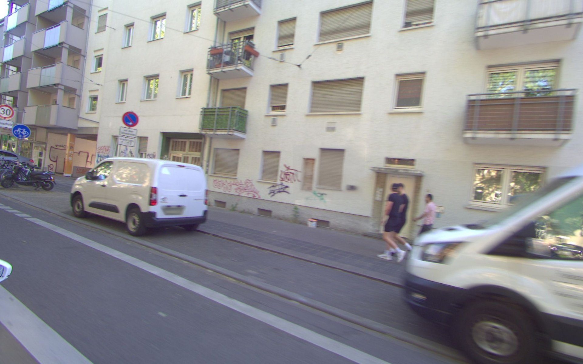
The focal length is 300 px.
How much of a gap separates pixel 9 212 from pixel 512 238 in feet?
36.1

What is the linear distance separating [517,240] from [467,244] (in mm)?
438

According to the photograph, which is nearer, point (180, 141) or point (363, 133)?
point (363, 133)

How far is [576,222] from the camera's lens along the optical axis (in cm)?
277

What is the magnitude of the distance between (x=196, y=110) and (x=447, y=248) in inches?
555

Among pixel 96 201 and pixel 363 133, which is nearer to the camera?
pixel 96 201

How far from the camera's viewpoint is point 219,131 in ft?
43.4

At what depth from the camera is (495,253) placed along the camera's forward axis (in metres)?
3.08

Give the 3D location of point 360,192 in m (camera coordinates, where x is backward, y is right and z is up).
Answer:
(-10.55, 2.37, -0.08)

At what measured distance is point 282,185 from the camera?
1224cm

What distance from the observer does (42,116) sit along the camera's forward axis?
71.3 feet

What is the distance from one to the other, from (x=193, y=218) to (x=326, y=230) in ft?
16.2

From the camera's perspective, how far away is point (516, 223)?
3.04 m

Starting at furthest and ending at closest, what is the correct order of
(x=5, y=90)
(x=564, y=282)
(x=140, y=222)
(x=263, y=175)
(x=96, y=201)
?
1. (x=5, y=90)
2. (x=263, y=175)
3. (x=96, y=201)
4. (x=140, y=222)
5. (x=564, y=282)

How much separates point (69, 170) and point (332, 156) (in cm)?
2173

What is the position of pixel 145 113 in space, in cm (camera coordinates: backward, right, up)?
(-1728, -848, 424)

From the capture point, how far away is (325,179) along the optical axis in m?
11.4

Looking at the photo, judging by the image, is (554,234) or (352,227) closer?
(554,234)

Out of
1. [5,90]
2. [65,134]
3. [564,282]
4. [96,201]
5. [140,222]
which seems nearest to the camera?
[564,282]

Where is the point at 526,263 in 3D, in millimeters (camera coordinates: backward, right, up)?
(-2948, 2302, -693)

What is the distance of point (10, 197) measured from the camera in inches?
423

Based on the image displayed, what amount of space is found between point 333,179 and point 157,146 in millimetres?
10617

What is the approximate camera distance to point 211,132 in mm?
13507
